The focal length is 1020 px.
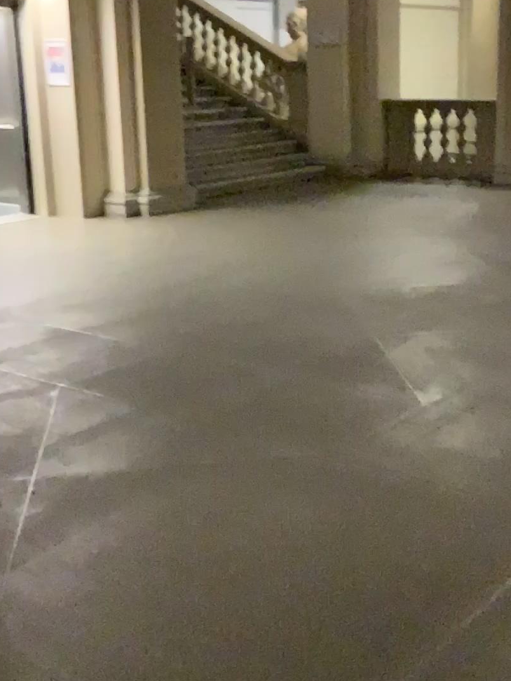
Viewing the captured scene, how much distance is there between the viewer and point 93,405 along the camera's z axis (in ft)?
15.3

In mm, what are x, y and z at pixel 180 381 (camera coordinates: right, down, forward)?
(-365, 198, 4987)

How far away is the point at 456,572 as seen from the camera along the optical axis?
123 inches

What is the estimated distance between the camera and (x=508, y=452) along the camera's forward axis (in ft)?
13.1

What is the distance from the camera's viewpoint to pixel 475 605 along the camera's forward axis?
2.93 meters

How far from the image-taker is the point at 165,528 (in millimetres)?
3481

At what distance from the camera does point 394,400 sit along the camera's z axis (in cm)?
463

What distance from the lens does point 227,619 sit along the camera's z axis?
9.60ft

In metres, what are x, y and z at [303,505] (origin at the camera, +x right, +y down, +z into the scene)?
(0.17, 0.58, 3.63)

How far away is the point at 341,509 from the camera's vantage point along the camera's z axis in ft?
11.7

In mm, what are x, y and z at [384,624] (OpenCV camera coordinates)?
(359, 785, 2862)

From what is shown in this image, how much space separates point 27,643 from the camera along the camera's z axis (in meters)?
2.85
